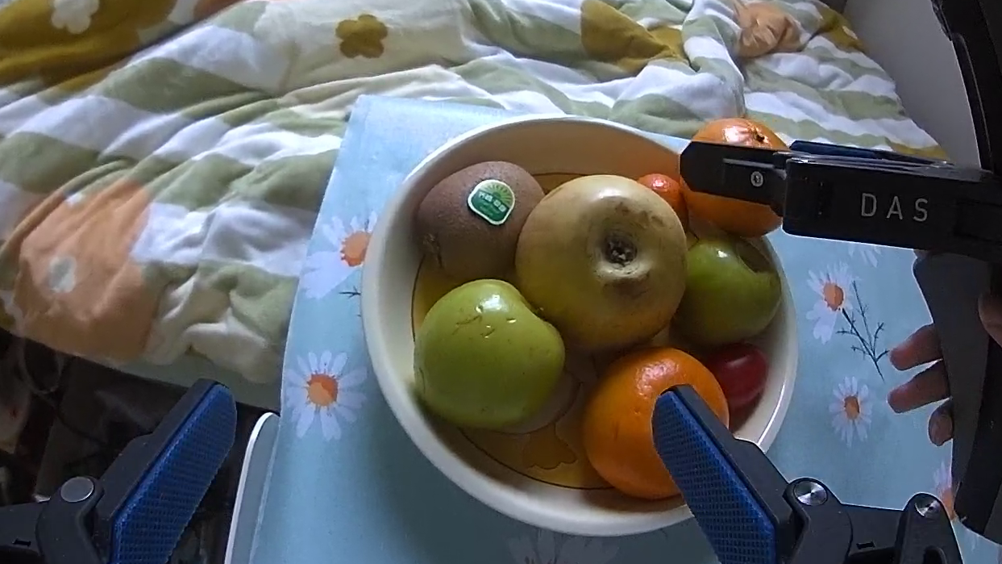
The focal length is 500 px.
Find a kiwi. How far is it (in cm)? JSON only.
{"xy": [470, 217], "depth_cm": 20.3}
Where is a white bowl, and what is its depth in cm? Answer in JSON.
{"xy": [541, 144], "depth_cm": 25.1}
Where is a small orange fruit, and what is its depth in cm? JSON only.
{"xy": [617, 410], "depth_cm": 15.7}
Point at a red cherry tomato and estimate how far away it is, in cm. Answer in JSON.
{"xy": [738, 366], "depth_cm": 17.9}
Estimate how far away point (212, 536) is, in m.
0.56
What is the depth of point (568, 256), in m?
0.17
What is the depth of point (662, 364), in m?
0.16
